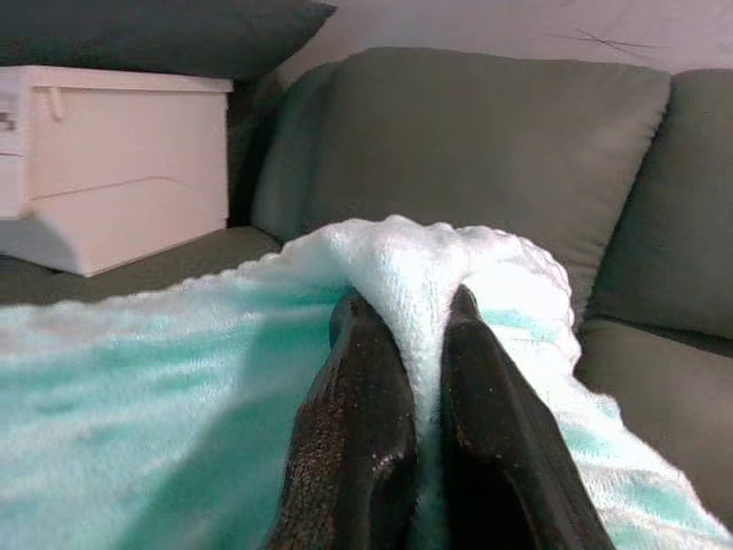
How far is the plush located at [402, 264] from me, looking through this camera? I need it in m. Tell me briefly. Approximately 0.083 m.
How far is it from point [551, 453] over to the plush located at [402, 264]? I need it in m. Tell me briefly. Approximately 0.038 m.
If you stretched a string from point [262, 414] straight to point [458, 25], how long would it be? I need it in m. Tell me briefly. About 1.004 m.
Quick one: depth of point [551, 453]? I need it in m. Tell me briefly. Maybe 0.060 m.
